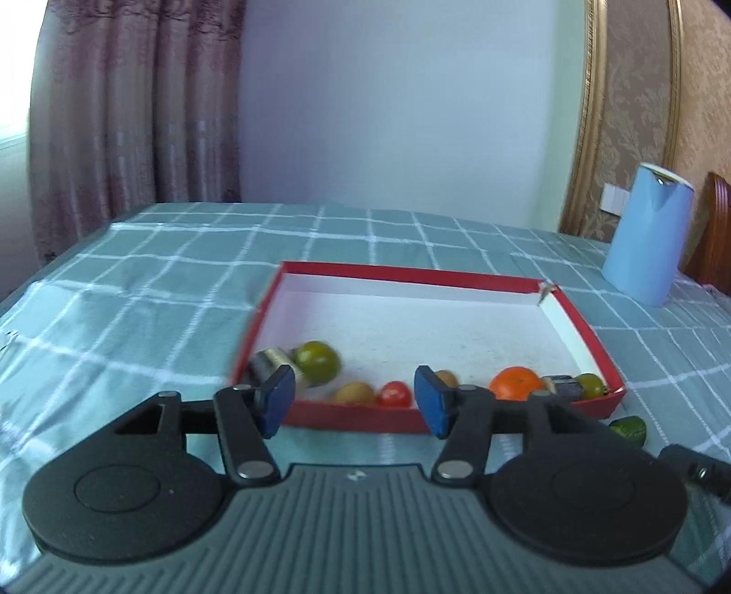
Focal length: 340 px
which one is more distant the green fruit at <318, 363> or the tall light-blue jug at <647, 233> the tall light-blue jug
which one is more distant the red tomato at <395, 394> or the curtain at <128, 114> the curtain
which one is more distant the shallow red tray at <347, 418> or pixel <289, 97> pixel <289, 97>
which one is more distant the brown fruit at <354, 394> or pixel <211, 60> pixel <211, 60>
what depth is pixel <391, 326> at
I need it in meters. ~0.328 meters
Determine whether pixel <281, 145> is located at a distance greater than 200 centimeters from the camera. no
